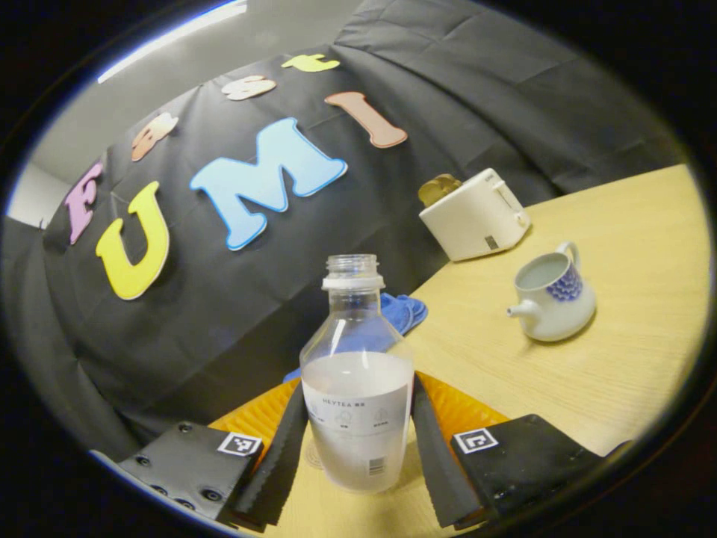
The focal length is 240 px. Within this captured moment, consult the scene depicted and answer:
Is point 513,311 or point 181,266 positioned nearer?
point 513,311

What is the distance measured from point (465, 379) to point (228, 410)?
26.13 inches

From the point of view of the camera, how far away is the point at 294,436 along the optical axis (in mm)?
82

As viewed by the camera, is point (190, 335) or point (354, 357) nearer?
point (354, 357)

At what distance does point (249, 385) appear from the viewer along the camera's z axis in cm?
52.3

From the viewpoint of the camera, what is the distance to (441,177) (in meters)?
0.478

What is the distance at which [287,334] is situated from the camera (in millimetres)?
540

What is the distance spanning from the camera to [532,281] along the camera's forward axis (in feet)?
0.638

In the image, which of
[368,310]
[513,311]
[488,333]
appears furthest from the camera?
[488,333]

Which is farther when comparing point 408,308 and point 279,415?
point 408,308

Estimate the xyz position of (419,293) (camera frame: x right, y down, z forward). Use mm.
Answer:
(153, 69, 580)

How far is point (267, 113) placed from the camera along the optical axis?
568mm

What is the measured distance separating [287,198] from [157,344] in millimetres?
588

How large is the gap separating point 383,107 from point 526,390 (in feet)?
2.959

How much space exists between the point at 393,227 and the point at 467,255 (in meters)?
0.205

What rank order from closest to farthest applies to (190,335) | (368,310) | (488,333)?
(368,310), (488,333), (190,335)

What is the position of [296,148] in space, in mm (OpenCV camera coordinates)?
(-168, -382, 569)

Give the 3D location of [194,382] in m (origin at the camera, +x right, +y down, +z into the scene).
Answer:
(-0.457, 0.359, 0.478)

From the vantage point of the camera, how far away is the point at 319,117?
23.56 inches

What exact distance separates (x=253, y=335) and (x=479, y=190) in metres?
0.617

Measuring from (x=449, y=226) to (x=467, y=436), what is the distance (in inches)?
20.02

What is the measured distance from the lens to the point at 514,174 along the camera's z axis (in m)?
0.510

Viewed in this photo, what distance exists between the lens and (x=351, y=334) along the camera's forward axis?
11.0 centimetres
